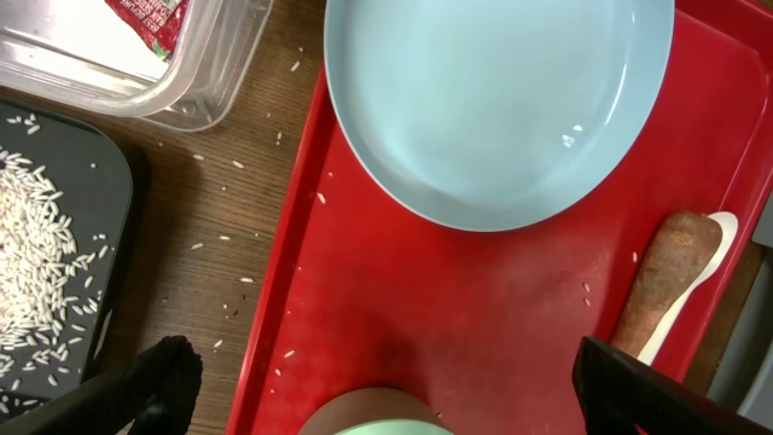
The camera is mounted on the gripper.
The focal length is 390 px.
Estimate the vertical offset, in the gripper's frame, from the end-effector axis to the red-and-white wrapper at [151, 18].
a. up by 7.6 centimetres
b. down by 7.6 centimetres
a. up by 7.6 centimetres
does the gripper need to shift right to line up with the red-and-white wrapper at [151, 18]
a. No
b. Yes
a. No
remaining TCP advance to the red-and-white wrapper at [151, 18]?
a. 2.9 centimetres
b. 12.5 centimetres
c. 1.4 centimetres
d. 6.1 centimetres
b. 12.5 centimetres
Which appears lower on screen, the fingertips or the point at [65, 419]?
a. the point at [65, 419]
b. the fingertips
a. the point at [65, 419]
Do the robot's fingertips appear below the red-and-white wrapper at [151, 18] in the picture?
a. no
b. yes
b. yes
